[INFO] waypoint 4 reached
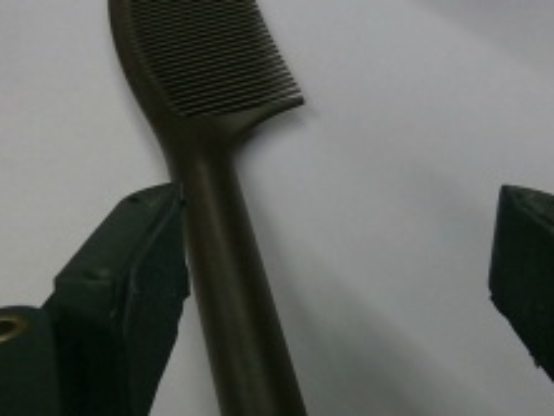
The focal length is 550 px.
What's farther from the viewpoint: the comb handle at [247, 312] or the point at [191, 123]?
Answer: point at [191, 123]
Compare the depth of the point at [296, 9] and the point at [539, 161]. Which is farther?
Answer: point at [296, 9]
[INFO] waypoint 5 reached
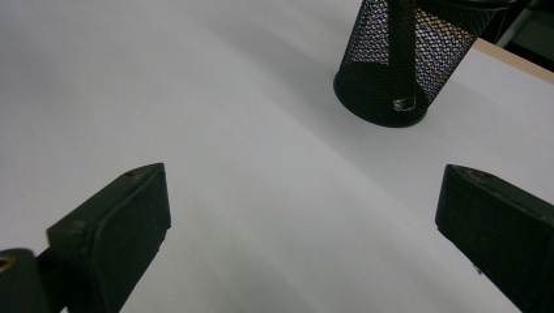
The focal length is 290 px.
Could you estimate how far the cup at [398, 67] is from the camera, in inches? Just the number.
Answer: 7.6
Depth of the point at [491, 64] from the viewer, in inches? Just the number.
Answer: 12.3
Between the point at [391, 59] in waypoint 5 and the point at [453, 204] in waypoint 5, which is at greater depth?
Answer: point at [391, 59] in waypoint 5
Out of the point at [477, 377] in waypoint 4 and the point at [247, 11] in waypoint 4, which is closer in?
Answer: point at [477, 377] in waypoint 4
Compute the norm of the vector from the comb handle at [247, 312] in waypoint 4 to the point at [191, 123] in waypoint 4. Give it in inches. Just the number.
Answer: 2.4
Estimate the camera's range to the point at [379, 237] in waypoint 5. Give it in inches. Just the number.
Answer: 6.5
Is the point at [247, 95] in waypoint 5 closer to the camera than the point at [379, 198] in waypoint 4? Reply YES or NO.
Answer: NO
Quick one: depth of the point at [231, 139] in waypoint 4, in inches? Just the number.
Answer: 6.4
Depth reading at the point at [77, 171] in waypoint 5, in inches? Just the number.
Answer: 6.6
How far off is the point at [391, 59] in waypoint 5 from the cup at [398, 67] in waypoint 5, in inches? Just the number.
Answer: 0.3
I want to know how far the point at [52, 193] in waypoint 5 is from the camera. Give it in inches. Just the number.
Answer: 6.1
